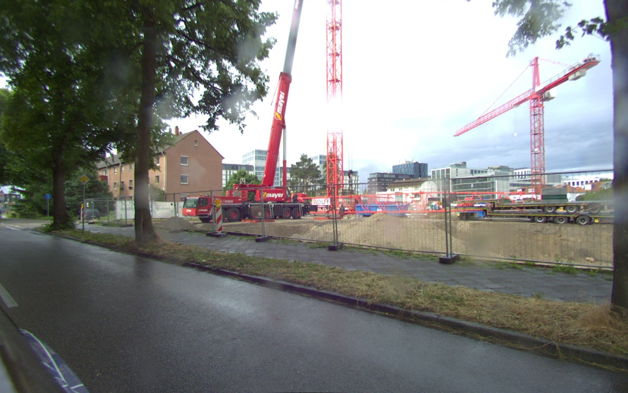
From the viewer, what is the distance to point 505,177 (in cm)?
702

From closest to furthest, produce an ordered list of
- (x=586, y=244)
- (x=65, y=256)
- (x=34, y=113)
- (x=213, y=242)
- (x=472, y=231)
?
(x=65, y=256), (x=213, y=242), (x=34, y=113), (x=586, y=244), (x=472, y=231)

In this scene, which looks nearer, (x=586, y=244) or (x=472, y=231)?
(x=586, y=244)

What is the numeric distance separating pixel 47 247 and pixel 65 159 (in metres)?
8.37

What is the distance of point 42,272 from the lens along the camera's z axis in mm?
7318

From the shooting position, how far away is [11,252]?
10545mm

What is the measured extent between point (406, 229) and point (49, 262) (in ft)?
64.5

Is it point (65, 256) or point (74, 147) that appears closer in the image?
point (65, 256)

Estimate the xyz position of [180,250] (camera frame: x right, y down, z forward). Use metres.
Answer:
(-3.97, 1.64, 10.05)

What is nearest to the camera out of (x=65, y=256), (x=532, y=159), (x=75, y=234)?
(x=65, y=256)

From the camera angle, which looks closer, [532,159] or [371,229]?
[371,229]

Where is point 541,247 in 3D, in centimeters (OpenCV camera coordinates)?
(1792, 387, 2520)

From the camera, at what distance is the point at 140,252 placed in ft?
33.7

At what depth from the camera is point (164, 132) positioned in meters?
21.6

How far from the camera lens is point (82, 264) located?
8.44 m

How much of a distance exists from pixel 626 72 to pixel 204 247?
10302 mm

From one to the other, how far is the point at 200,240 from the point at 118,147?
12.0 m

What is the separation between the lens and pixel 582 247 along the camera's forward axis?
23752 mm

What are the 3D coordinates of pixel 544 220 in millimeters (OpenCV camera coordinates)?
(19784, 2086, 27383)

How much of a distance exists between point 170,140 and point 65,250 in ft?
47.5

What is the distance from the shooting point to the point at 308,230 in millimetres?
29889

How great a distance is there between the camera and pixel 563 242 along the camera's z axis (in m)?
24.8

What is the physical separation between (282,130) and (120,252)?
3003 cm
